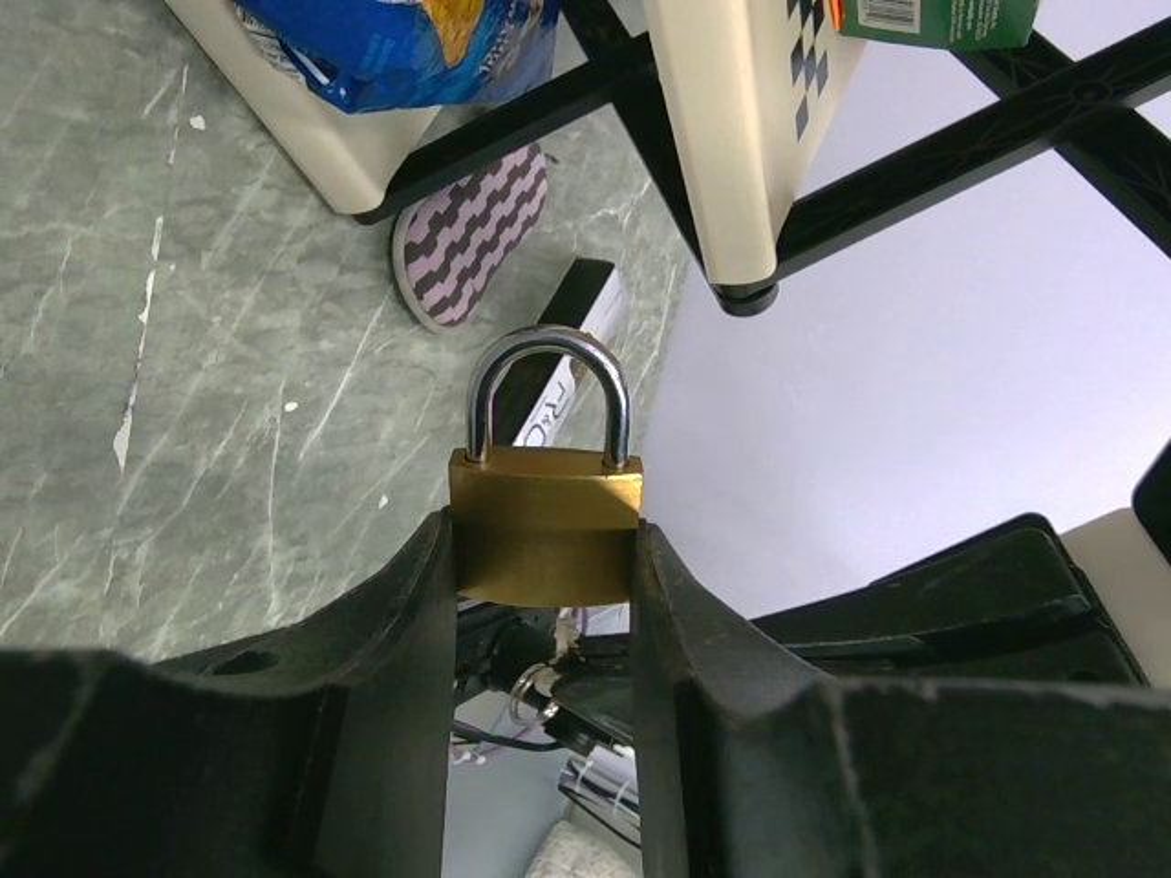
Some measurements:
Relative to where the blue bag @ (372, 55) is, is the brass padlock closer to the lens or farther from it?
Answer: closer
which way does the blue bag @ (372, 55) move in the image to get to the brass padlock, up or down?
Answer: down
Robot gripper fingers open to 3 inches: is the brass padlock too wide to fit between them?
Answer: No.
To be horizontally centred in the wrist-camera photo, does the blue bag @ (372, 55) need to move right or left?
Answer: right
